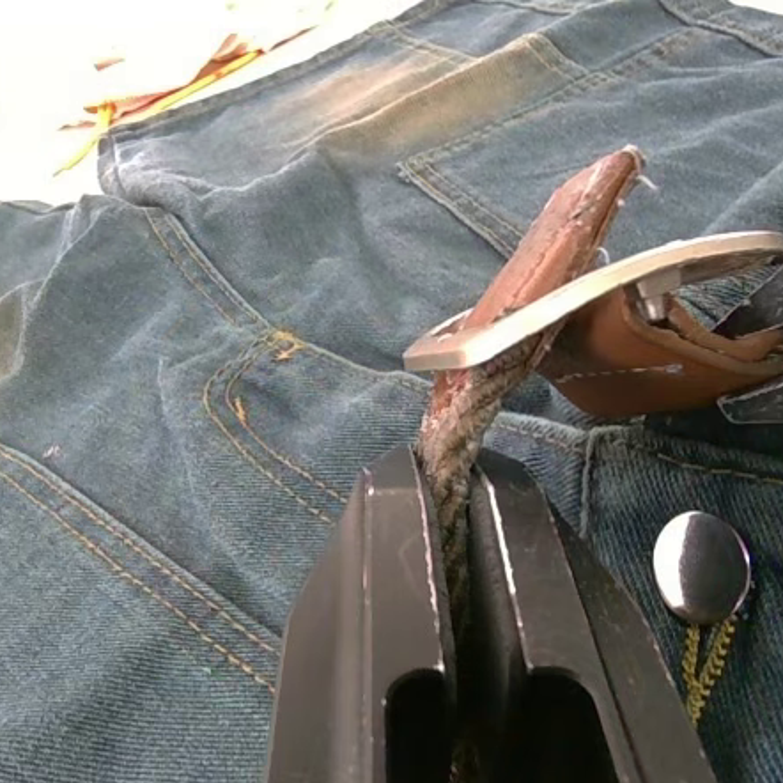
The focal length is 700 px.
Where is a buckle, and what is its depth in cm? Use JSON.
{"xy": [594, 293], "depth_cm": 8.0}
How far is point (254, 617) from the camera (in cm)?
14.6
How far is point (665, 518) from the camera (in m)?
0.102
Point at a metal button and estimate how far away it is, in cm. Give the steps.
Location: (700, 569)
Edges: (683, 512), (721, 625)
Size in the image = sqrt((721 - 683)^2 + (625 - 512)^2) = 119 px
Real size ≈ 1.7 cm
Depth = focal length * real size / size in the image = 700 * 1.7 / 119 = 10.0 cm
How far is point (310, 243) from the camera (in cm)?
25.0
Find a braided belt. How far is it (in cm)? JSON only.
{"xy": [447, 426], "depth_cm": 7.7}
